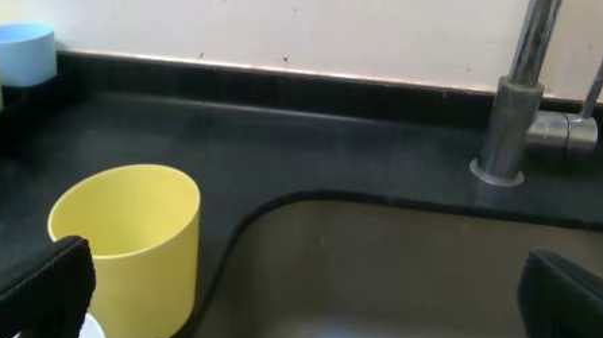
The lateral shift required before the jaws line up with the yellow cup seen at (131, 208) is 11.1 cm to the left.
Aligning the TCP with the faucet requires a shift to the right.
The axial distance from the jaws to the yellow cup seen at (131, 208) is 13.6 cm.
